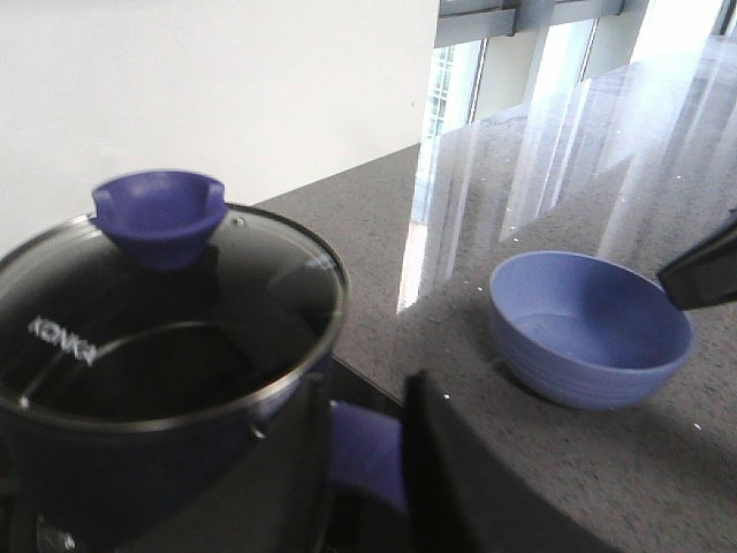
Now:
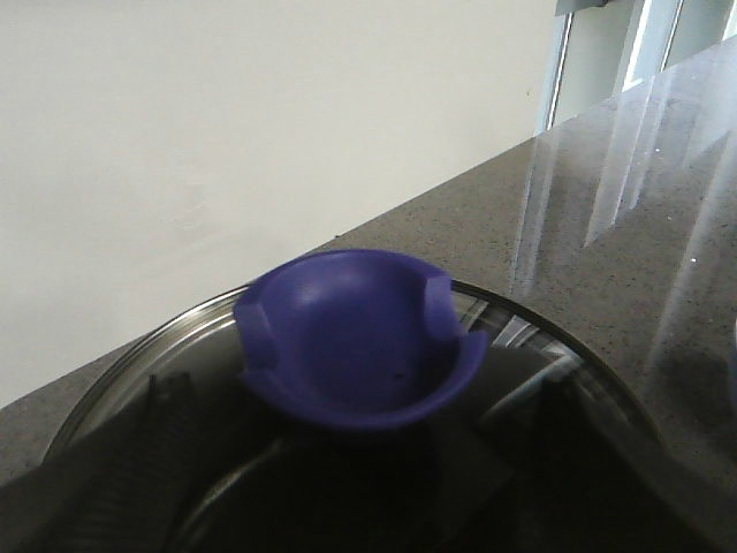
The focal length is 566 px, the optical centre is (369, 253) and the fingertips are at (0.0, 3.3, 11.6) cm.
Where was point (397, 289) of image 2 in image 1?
[191, 190]
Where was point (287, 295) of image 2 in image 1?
[125, 189]
